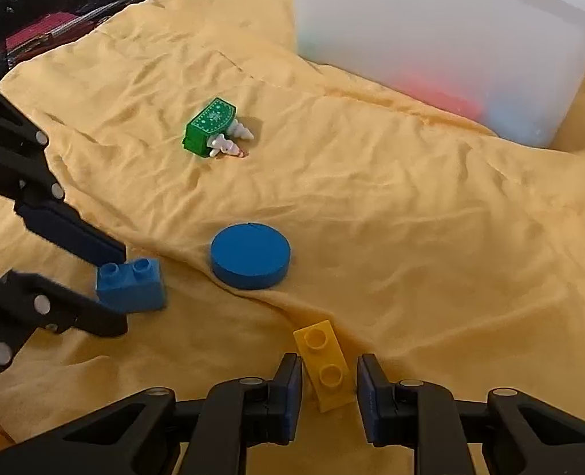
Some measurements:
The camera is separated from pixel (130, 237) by 22.2 cm.
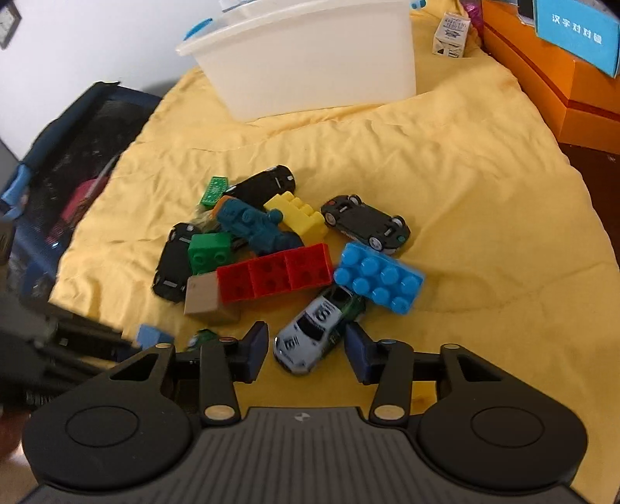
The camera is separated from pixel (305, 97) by 29.7 cm.
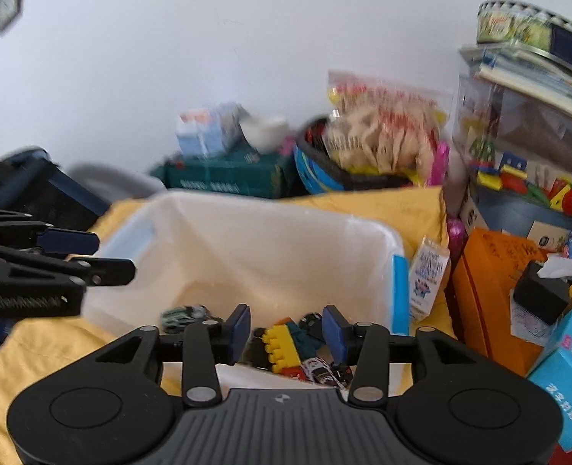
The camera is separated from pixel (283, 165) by 52.5 cm.
